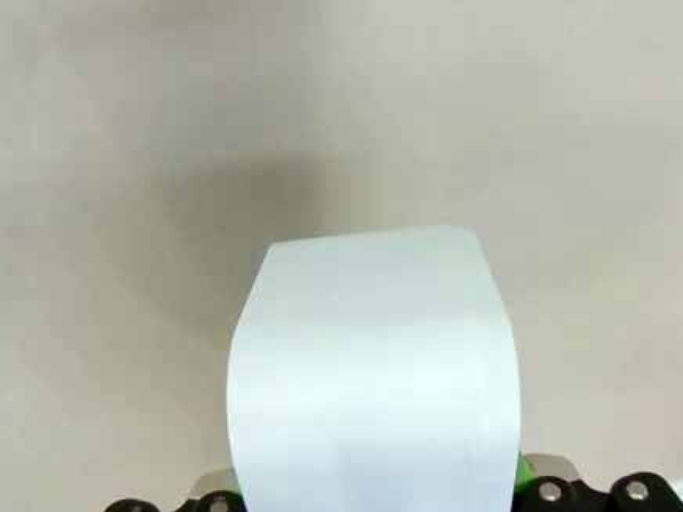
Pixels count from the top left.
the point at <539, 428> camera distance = 28.2 cm
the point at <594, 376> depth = 27.1 cm
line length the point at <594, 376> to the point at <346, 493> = 22.8 cm
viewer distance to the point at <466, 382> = 8.2 cm
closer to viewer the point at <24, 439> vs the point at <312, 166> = The point at <312, 166>
